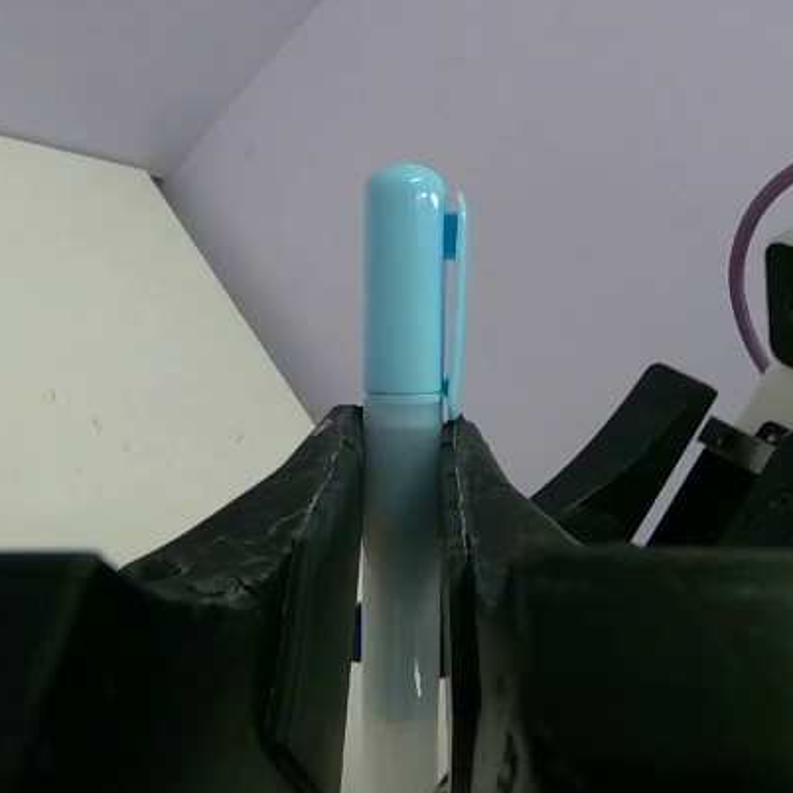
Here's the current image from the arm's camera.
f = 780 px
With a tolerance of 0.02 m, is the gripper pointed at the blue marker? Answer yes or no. no
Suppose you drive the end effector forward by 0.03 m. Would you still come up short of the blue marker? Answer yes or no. no
